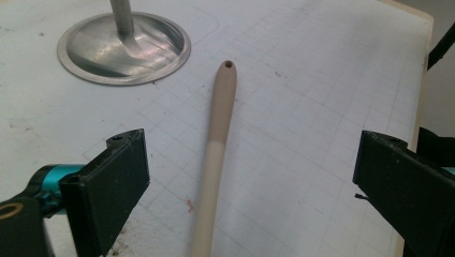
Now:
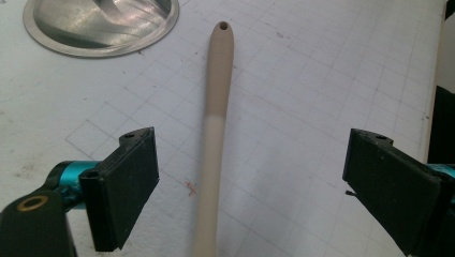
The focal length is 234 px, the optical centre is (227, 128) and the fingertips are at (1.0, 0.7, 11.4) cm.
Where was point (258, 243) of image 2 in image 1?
out of view
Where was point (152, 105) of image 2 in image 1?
[162, 129]
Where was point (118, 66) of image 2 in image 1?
[134, 94]
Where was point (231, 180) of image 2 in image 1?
[227, 200]
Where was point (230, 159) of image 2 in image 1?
[227, 181]
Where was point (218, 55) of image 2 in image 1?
[222, 89]
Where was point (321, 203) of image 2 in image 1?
[308, 227]
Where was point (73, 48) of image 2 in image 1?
[96, 76]
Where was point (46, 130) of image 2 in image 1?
[67, 145]
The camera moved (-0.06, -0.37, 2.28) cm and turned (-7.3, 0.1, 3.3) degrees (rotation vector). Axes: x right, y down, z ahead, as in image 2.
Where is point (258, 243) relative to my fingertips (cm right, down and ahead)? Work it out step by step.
Same point in image 1: out of view, so can't triangulate
Depth by eye ≈ 14.5 cm
Right of the camera = (x − centre x) × depth ÷ focal length = (258 − 227) × 14.5 ÷ 234 = 1.9 cm
Down from the camera = (y − centre y) × depth ÷ focal length = (243 − 128) × 14.5 ÷ 234 = 7.1 cm
Offset = (right, down, depth) − fingertips = (1.9, 7.1, 14.5) − (1.0, 0.7, 11.4) = (0.9, 6.4, 3.1) cm
If I closed now, would that point be between the fingertips? no
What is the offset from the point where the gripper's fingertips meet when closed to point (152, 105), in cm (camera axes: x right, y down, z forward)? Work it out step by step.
Same point in image 1: (162, 129)
Lens distortion: small
With the camera's turn undone = (162, 129) rotated by (7.3, -0.1, -3.3) degrees = (160, 103)
Parallax in x = 160 − 152 = 8 px, too small to triangulate
Depth by eye ≈ 18.7 cm
Right of the camera = (x − centre x) × depth ÷ focal length = (152 − 227) × 18.7 ÷ 234 = -6.0 cm
Down from the camera = (y − centre y) × depth ÷ focal length = (105 − 128) × 18.7 ÷ 234 = -1.8 cm
Offset = (right, down, depth) − fingertips = (-6.0, -1.8, 18.7) − (1.0, 0.7, 11.4) = (-7.0, -2.5, 7.3) cm
If I closed now, would that point be between the fingertips? no
